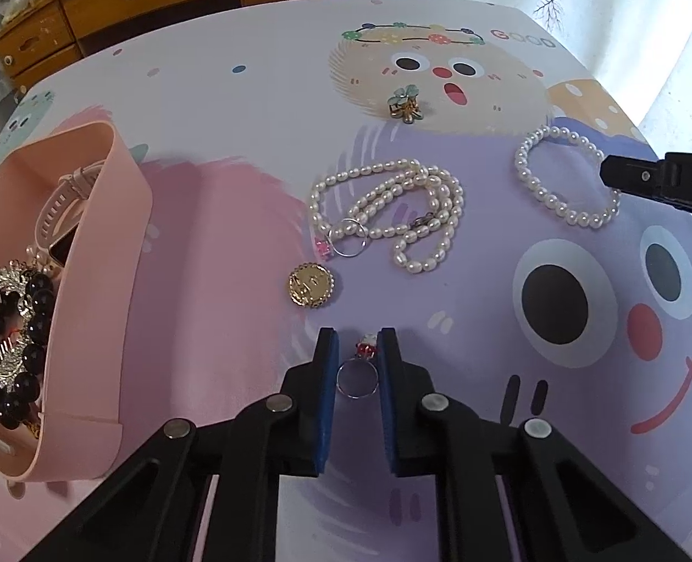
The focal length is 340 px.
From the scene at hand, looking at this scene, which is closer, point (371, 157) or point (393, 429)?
point (393, 429)

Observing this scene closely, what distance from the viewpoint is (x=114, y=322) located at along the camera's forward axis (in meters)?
0.127

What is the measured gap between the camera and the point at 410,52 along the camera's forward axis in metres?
0.221

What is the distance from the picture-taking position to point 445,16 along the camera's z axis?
0.257 meters

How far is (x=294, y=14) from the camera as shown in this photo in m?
0.254

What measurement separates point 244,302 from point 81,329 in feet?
0.242

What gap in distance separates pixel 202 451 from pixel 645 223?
0.262m

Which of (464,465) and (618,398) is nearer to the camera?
(464,465)

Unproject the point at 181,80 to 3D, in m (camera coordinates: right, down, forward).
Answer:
(-0.135, -0.156, 0.212)

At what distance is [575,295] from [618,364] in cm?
4.5

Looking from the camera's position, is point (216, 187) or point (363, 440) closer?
point (363, 440)

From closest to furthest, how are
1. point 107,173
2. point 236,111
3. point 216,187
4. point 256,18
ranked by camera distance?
point 107,173
point 216,187
point 236,111
point 256,18

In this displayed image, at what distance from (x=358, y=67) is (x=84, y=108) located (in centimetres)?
25.2

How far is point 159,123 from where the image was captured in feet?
0.626

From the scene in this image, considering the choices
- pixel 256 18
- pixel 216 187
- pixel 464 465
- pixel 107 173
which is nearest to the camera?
pixel 464 465

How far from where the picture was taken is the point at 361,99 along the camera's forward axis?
0.194 metres

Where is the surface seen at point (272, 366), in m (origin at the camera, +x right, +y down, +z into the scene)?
(-0.030, 0.035, 0.133)

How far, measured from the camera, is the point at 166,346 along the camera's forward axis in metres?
0.135

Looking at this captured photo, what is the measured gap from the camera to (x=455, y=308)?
0.141 metres

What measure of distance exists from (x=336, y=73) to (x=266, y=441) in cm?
22.9

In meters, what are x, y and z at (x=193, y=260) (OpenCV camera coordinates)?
(-0.073, -0.008, 0.151)

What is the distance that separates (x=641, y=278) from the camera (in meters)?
0.144

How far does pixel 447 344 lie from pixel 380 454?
53 mm
